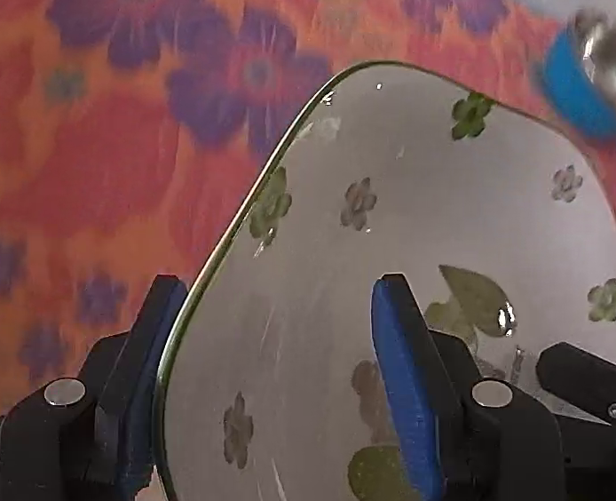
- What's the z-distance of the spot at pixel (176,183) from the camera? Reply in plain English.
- From the viewpoint of this photo, the spot at pixel (176,183) is 10.3 inches away.
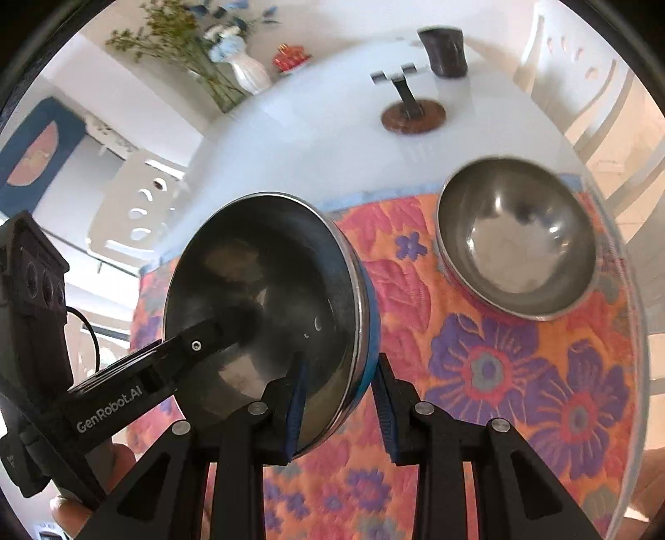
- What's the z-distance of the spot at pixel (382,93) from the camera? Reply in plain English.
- From the viewpoint of this photo, the spot at pixel (382,93) is 12.7 inches away.
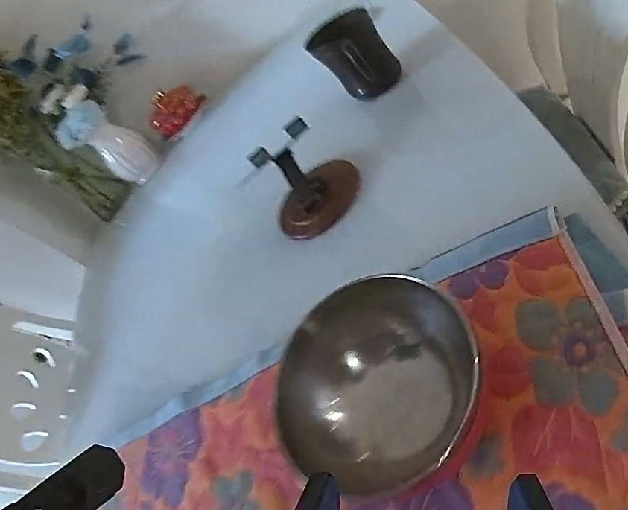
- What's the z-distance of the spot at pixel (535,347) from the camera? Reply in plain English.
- From the viewpoint of this photo, the spot at pixel (535,347) is 8.8 inches away.
